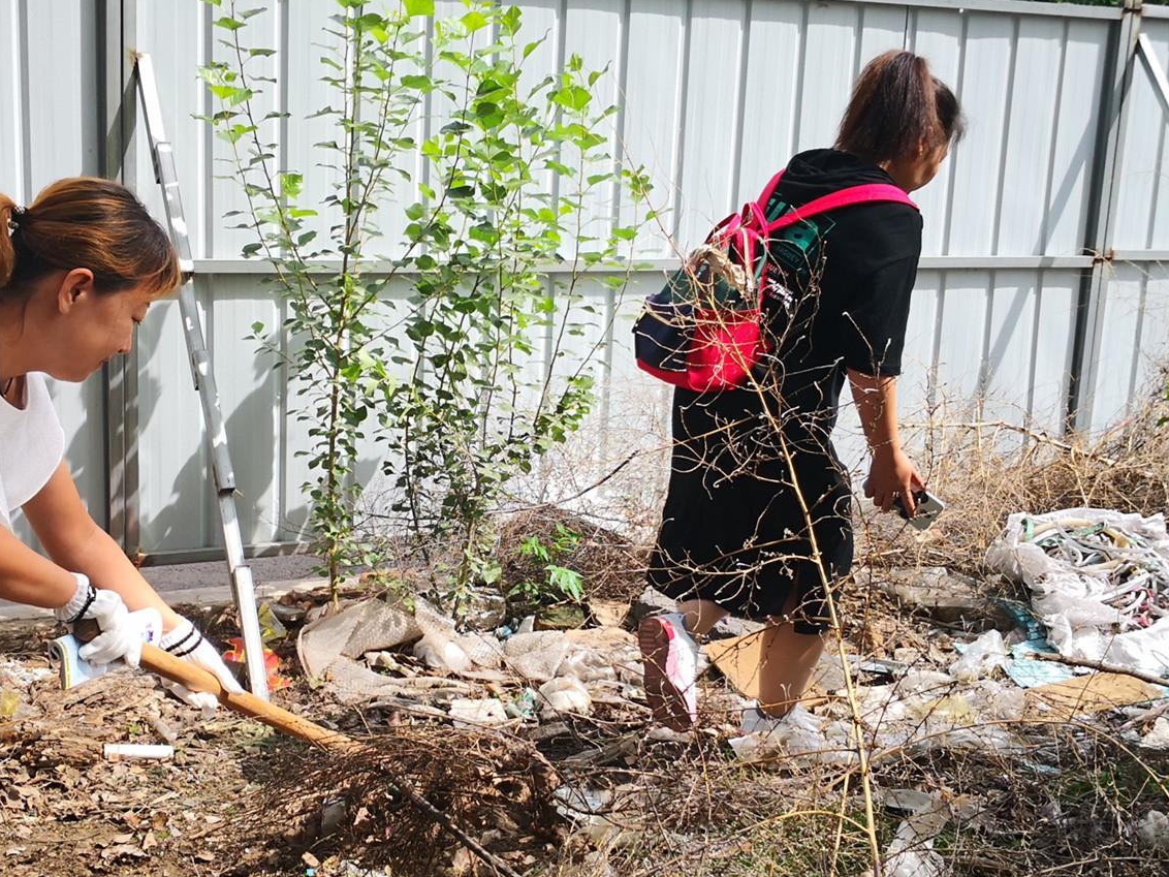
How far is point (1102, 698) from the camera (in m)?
4.375
